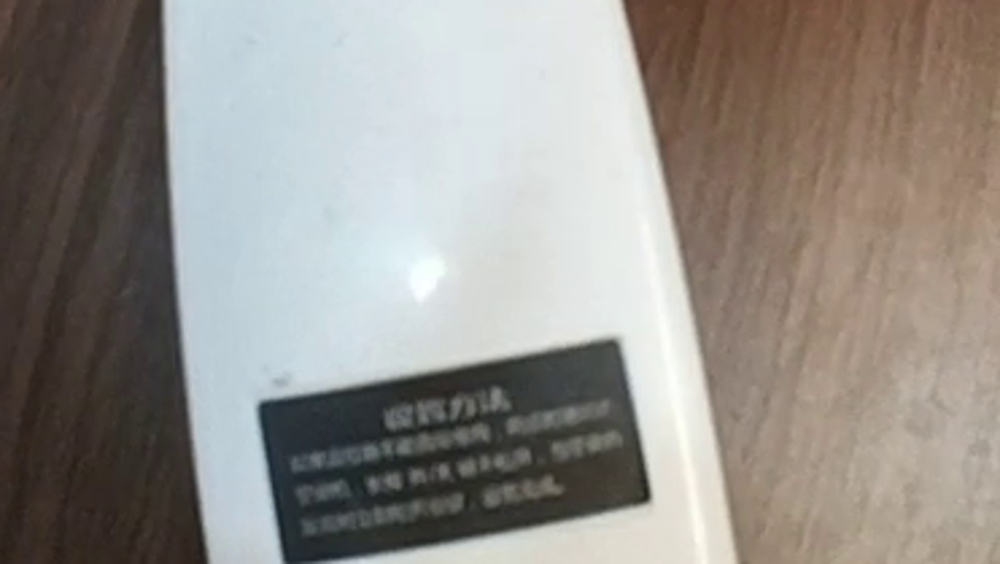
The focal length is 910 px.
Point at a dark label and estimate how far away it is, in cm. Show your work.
Pixel: (529, 438)
Edges: (274, 487), (634, 421)
Span in the image = √((634 - 274)² + (487 - 421)²) = 366 px
True span ≈ 3.6 cm
Distance from the camera = focal length × true span / span in the image = 910 × 3.6 / 366 = 9.0 cm
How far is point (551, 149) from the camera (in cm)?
9.4
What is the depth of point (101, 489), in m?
0.103
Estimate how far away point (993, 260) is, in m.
0.108
